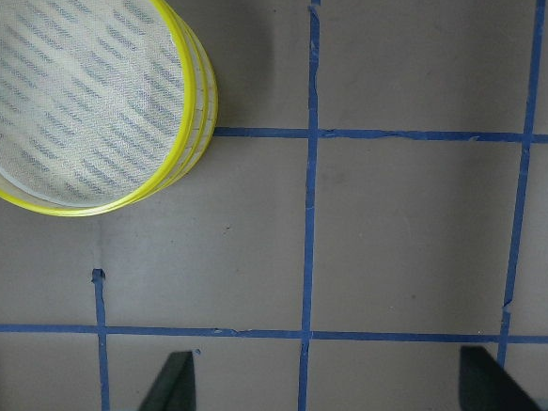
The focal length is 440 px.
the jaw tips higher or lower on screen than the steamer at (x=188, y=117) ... lower
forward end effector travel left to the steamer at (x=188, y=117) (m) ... 0.21
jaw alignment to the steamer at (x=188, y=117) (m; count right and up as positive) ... (-0.10, +0.10)
